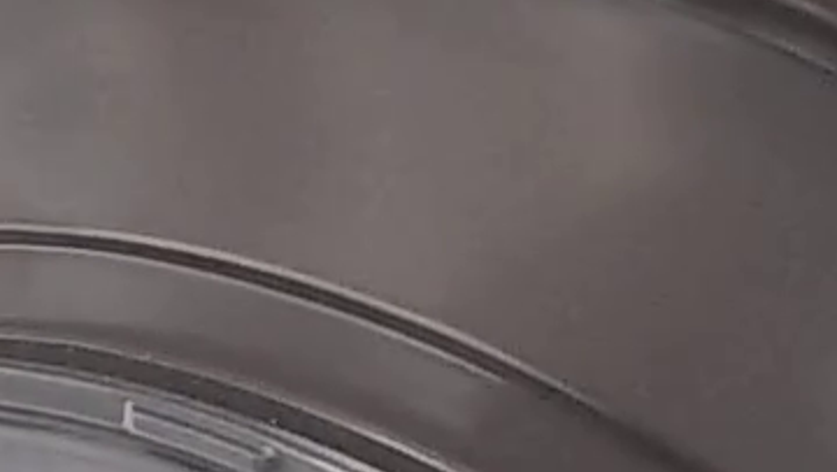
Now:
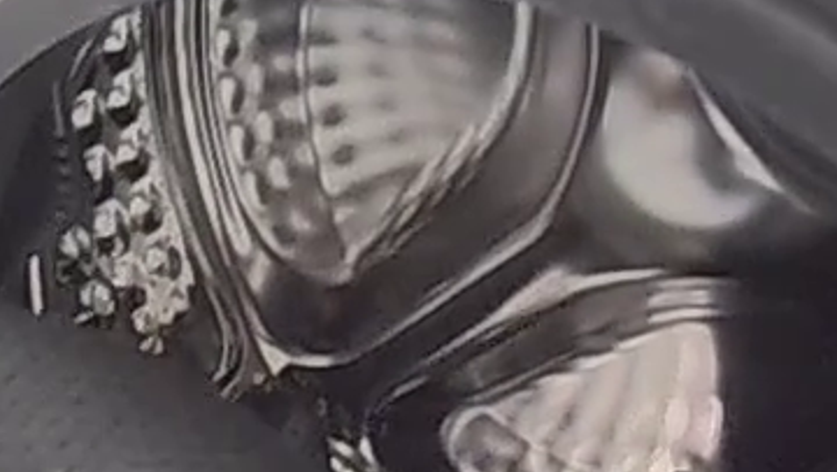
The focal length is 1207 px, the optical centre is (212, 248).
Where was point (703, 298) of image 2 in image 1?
out of view
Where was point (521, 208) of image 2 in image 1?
out of view
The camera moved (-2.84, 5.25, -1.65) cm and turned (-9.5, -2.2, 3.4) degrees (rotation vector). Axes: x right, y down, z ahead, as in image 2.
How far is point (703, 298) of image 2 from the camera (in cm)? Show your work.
In image 1: out of view, so can't triangulate
Estimated depth ≈ 47.5 cm
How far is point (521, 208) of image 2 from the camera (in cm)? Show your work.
In image 1: out of view, so can't triangulate
Estimated depth ≈ 50.0 cm
